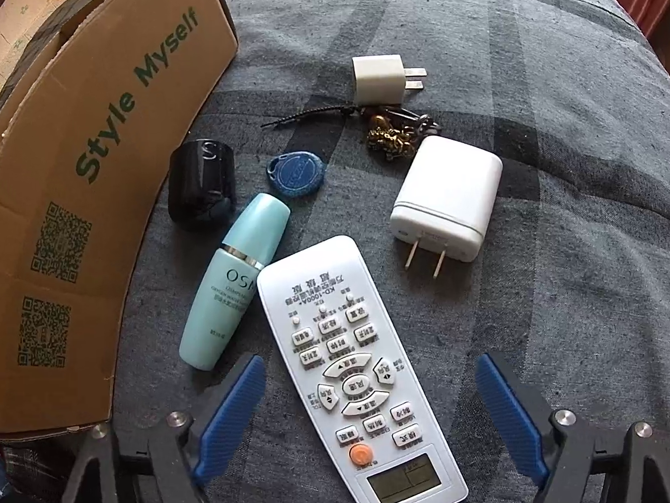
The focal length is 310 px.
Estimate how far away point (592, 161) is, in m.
0.147
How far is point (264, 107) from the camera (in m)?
0.166
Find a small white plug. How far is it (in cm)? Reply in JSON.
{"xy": [379, 79], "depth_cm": 14.7}
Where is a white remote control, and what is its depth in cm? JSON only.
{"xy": [359, 375], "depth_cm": 11.5}
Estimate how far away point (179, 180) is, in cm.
12.4
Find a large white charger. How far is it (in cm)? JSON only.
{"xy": [446, 198], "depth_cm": 12.5}
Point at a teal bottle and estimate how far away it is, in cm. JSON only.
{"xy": [235, 280], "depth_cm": 12.3}
